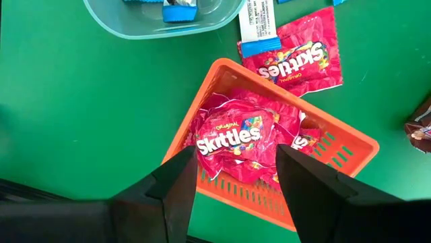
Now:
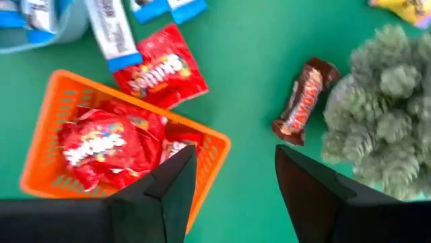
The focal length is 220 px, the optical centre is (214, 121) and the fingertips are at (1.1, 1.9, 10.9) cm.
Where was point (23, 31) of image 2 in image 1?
[159, 8]
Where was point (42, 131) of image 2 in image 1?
[189, 121]
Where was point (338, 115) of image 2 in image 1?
out of view
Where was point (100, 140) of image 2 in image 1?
[237, 132]
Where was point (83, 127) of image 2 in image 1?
[219, 117]
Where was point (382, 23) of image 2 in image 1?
out of view
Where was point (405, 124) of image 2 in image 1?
out of view
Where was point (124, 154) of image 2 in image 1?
[258, 148]
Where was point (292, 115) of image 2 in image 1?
out of view
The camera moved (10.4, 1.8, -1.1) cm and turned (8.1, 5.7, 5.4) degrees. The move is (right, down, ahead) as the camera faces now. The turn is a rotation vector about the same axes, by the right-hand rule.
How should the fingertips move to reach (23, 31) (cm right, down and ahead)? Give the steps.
Match in image 1: (159, 8)
Lens distortion: small
Corrected for the turn = (159, 8) rotated by (-8.1, -5.7, -5.4) degrees = (130, 48)
Parallax in x = 130 - 23 = 107 px
Pixels from centre = 130 - 214 = -84 px
Depth = (focal length · move right - pixels from centre · move ahead) / parallax = (220 · 10.4 - (-84) · (-1.1)) / 107 = (2288 - 92.4) / 107 = 2195.6 / 107 = 20.5 cm
Right of the camera = (x - centre x) · depth / focal length = (23 - 214) · 20.5 / 220 = -17.8 cm
Down from the camera = (y - centre y) · depth / focal length = (31 - 121) · 20.5 / 220 = -8.4 cm
From the fingertips = (right, down, depth) - fingertips = (-17.8, -8.4, 20.5) - (1.1, 1.9, 10.9) = (-18.9, -10.3, 9.6) cm
Would closing now pinch that exact spot? no
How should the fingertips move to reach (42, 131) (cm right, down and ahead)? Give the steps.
Match in image 1: (189, 121)
Lens distortion: small
Corrected for the turn = (189, 121) rotated by (-8.1, -5.7, -5.4) degrees = (168, 156)
Parallax in x = 168 - 42 = 126 px
Pixels from centre = 168 - 214 = -46 px
Depth = (focal length · move right - pixels from centre · move ahead) / parallax = (220 · 10.4 - (-46) · (-1.1)) / 126 = (2288 - 50.6) / 126 = 2237.4 / 126 = 17.8 cm
Right of the camera ≈ -14.1 cm
Down from the camera ≈ 0.8 cm
From the fingertips = (right, down, depth) - fingertips = (-14.1, 0.8, 17.8) - (1.1, 1.9, 10.9) = (-15.2, -1.1, 6.9) cm
Would closing now pinch that exact spot? no
